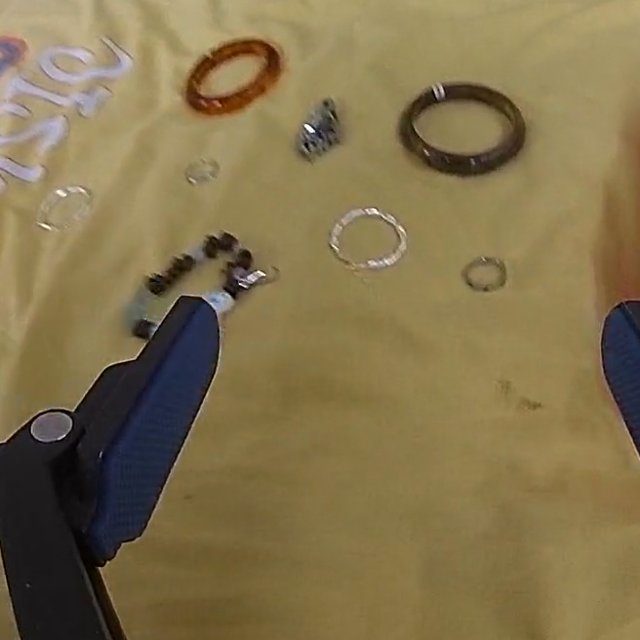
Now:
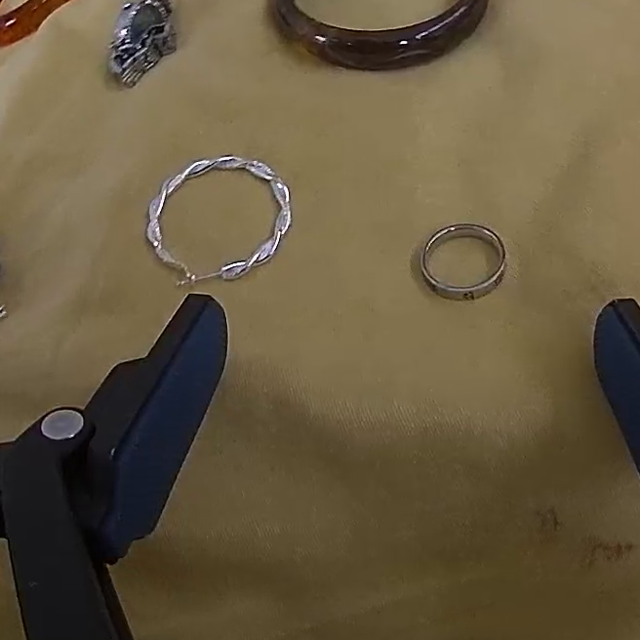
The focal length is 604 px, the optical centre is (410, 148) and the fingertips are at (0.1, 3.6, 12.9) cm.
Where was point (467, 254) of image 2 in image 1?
[489, 271]
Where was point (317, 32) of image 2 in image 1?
[426, 148]
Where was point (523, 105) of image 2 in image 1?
[529, 202]
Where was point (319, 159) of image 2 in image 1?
[422, 217]
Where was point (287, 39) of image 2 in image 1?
[408, 149]
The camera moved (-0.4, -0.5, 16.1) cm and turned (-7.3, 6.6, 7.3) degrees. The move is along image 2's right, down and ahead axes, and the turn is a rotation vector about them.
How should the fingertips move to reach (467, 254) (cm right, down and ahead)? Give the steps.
Match in image 1: (489, 271)
Lens distortion: small
Without the rotation = (489, 271) rotated by (7.3, -6.6, -7.3) degrees = (428, 185)
Shift in y = 185 - 254 = -69 px
Pixels from centre = 185 - 148 = 37 px
Depth = (focal length * move down - pixels from centre * move ahead) / shift = (604 * (-0.5) - 37 * 16.1) / (-69) = (-302 - 595.7) / (-69) = -897.7 / (-69) = 13.0 cm
Right of the camera = (x - centre x) * depth / focal length = (467 - 410) * 13.0 / 604 = 1.2 cm
Down from the camera = (y - centre y) * depth / focal length = (254 - 148) * 13.0 / 604 = 2.3 cm
Offset = (right, down, depth) - fingertips = (1.2, 2.3, 13.0) - (0.1, 3.6, 12.9) = (1.1, -1.3, 0.1) cm
Would closing now pinch that exact spot? maybe
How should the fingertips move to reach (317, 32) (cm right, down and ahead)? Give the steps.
Match in image 1: (426, 148)
Lens distortion: too large to triangulate
Estimated depth: about 18.8 cm
Right of the camera = (x - centre x) * depth / focal length = (317 - 410) * 18.8 / 604 = -2.9 cm
Down from the camera = (y - centre y) * depth / focal length = (32 - 148) * 18.8 / 604 = -3.6 cm
Offset = (right, down, depth) - fingertips = (-2.9, -3.6, 18.8) - (0.1, 3.6, 12.9) = (-3.0, -7.2, 5.9) cm
Would closing now pinch that exact spot? no
